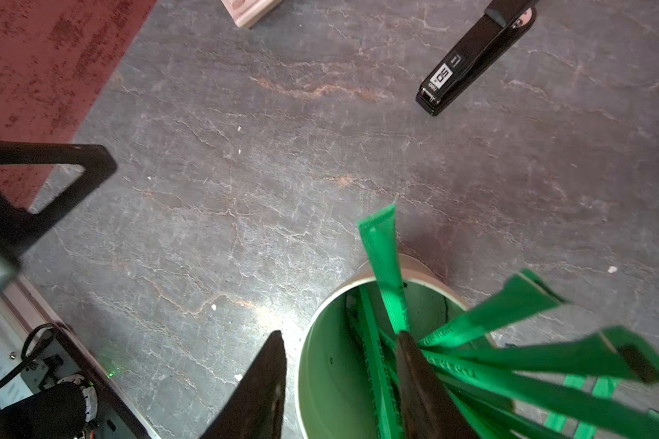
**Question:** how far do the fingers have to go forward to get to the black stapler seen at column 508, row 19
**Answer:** 22.8 centimeters

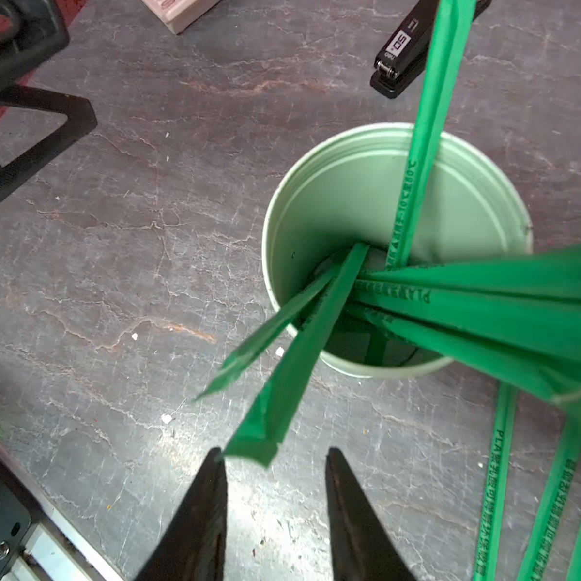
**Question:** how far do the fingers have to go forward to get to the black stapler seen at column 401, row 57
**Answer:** 28.9 centimeters

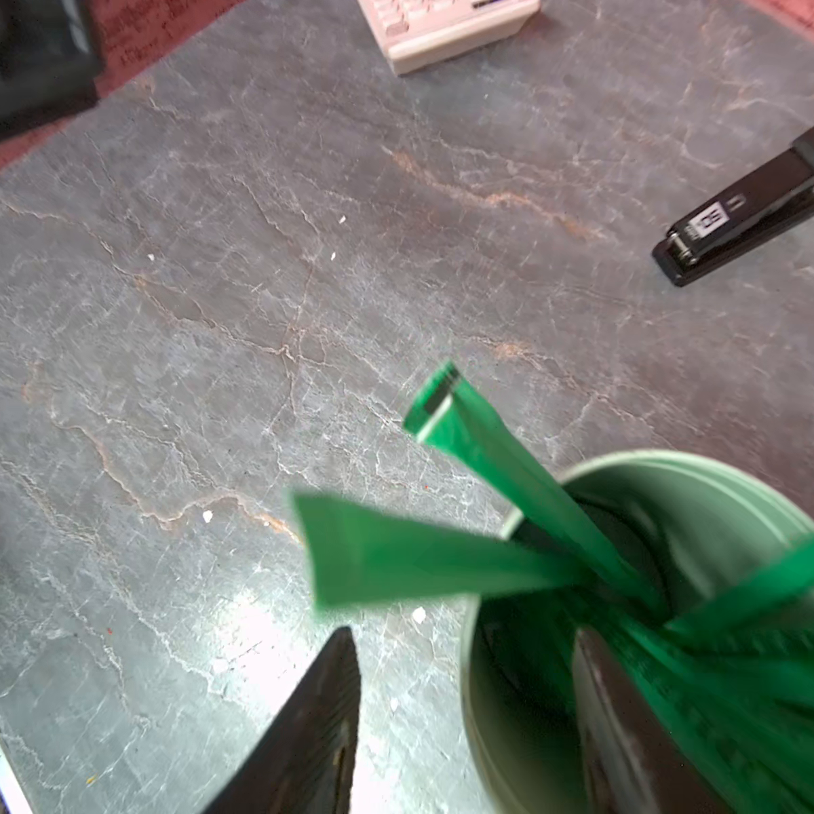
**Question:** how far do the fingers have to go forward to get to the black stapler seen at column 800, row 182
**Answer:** 24.0 centimeters

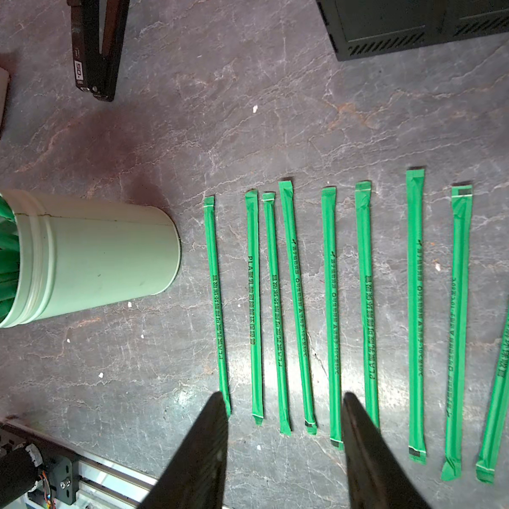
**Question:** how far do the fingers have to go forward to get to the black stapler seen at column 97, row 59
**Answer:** 35.4 centimeters

